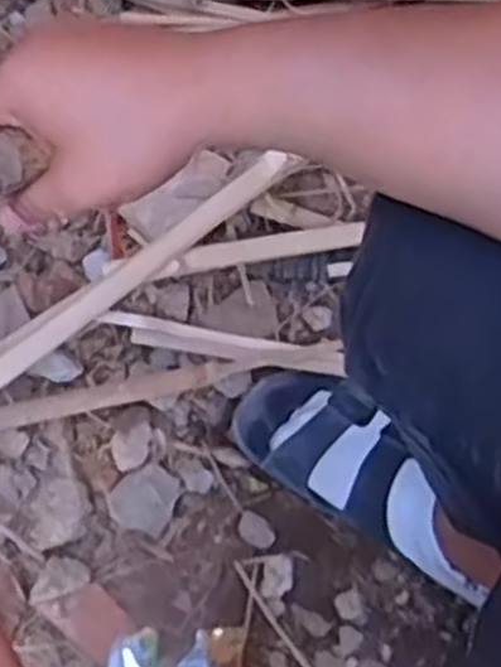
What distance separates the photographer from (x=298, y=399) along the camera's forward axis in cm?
78.8

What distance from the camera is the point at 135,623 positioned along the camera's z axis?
735mm

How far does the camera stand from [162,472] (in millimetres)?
777

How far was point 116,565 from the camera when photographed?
2.477ft

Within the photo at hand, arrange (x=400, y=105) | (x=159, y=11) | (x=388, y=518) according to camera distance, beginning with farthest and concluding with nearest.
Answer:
(x=159, y=11), (x=388, y=518), (x=400, y=105)

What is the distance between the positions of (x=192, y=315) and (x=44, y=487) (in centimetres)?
19.4

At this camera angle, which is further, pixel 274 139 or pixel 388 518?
pixel 388 518

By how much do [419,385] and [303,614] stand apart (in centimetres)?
36.5

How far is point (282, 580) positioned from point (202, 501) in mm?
87

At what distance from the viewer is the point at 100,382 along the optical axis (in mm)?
792

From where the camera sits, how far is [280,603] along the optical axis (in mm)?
756

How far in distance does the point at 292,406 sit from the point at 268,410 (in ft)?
0.07

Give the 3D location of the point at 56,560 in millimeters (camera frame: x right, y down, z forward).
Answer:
(-154, 177, 737)

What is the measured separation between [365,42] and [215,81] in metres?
0.06

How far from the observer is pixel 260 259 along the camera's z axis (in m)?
0.79

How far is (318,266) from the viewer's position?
0.83 metres

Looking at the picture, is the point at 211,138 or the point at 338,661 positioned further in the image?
the point at 338,661

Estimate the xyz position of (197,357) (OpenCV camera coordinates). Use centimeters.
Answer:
(-4.7, 2.0, 80.8)

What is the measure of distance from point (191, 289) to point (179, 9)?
26.6cm

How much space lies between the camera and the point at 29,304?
79.0 centimetres

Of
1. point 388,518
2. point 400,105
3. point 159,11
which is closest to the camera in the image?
point 400,105

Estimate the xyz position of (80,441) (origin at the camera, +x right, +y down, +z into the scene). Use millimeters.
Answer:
(-143, 89, 771)

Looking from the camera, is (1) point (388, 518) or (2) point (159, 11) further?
(2) point (159, 11)
